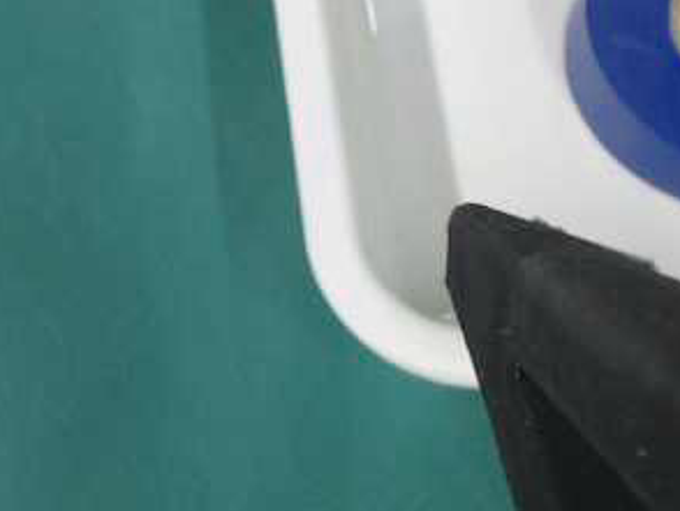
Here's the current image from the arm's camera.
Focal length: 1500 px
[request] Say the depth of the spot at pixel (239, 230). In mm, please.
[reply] 328 mm
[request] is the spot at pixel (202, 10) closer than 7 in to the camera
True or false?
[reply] false
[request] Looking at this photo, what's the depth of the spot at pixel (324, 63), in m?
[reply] 0.298 m
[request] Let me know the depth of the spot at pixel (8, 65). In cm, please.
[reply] 33.8 cm
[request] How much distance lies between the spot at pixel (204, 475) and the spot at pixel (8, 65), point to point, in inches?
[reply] 4.2 in
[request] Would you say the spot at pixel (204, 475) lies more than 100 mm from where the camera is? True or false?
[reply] true
